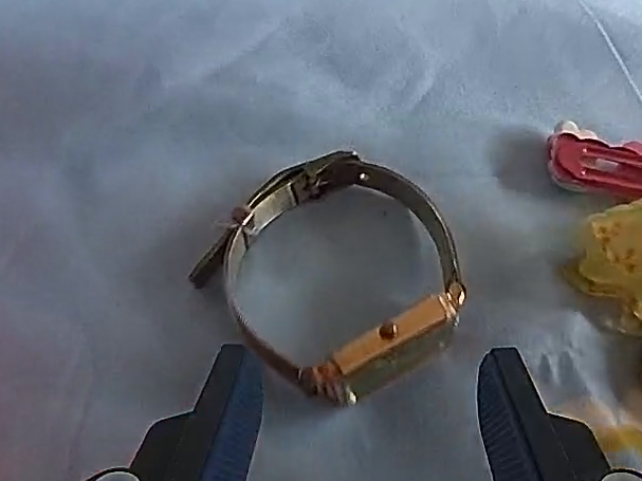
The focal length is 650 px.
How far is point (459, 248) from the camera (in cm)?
17.0
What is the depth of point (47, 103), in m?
0.183
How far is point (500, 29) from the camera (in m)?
0.199
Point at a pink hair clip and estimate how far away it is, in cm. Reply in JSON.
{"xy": [578, 160], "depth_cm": 17.8}
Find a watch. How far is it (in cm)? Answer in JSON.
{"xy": [419, 332], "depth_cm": 13.8}
